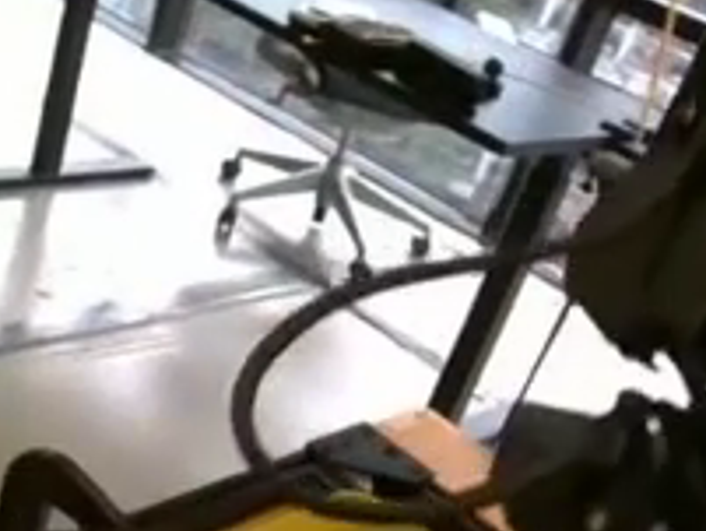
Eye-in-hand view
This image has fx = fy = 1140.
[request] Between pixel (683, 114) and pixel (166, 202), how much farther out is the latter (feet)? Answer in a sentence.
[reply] The front-to-back separation from pixel (683, 114) back to pixel (166, 202) is 7.4 feet.
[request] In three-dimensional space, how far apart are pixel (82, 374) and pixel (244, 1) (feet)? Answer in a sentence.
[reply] The distance separating pixel (82, 374) and pixel (244, 1) is roughly 2.7 feet.
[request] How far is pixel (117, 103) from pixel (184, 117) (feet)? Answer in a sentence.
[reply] In the real scene, pixel (117, 103) and pixel (184, 117) are separated by 0.8 feet, point to point.
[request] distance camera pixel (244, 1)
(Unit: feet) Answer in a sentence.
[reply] From the lens, pixel (244, 1) is about 7.0 feet away.
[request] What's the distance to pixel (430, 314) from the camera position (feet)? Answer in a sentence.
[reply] The range from the camera to pixel (430, 314) is 10.5 feet.
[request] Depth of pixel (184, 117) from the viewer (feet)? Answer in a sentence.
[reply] The scene depth at pixel (184, 117) is 13.0 feet.
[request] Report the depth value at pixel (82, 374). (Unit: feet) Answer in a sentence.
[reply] The estimated depth of pixel (82, 374) from the camera is 7.7 feet.
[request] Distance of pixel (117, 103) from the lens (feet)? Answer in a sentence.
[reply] The distance between the lens and pixel (117, 103) is 12.7 feet.
